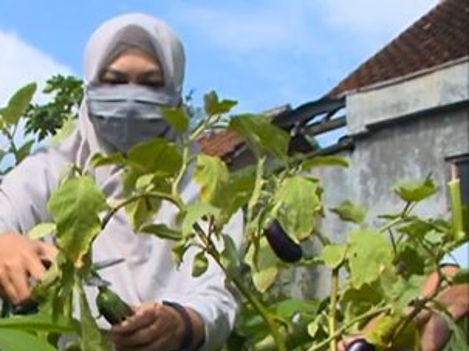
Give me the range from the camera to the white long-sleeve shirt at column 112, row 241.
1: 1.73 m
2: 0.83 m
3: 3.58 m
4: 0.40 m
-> 3
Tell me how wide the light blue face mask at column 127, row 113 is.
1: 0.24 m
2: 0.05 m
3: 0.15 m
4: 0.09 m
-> 3
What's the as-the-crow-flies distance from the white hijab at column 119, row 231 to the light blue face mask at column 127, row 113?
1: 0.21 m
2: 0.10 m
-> 1
